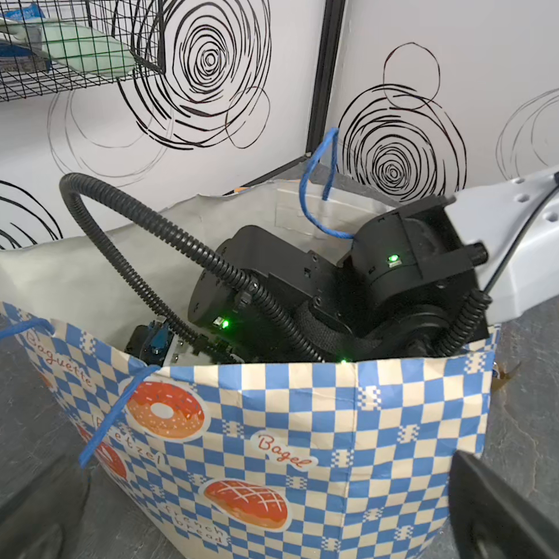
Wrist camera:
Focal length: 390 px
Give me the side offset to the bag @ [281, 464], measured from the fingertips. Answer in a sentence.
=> For the fingers to line up with the bag @ [281, 464], the hand should shift 0.3 inches right.
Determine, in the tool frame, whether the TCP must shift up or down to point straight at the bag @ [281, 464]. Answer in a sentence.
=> To aim directly at the bag @ [281, 464], the end effector must shift, in its own frame, down.
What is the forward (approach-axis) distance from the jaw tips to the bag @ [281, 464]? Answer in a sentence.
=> Moving straight along its axis, the tool tip reaches the level of the bag @ [281, 464] after 2.7 inches.
